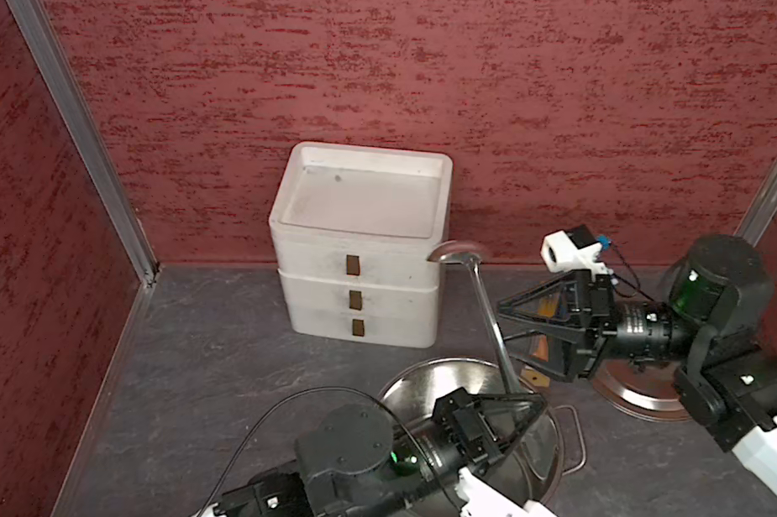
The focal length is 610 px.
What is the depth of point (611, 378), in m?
1.069
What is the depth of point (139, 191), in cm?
113.2
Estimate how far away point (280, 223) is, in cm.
95.4
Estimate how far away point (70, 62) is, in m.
0.940
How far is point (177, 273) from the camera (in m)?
1.232
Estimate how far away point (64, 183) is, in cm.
98.3
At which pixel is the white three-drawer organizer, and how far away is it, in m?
(356, 232), 0.943 m
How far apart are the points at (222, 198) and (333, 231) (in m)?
0.321
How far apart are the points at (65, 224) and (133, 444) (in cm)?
37.5
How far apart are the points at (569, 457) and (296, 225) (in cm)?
53.3
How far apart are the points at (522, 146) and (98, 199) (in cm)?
76.4
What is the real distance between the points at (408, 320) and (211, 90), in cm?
49.4
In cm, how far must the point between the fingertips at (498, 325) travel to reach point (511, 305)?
3.7
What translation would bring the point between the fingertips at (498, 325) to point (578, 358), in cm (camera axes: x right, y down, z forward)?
7.1, 3.1, -1.8
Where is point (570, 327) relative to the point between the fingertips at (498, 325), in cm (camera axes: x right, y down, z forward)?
5.3, 0.2, -6.0
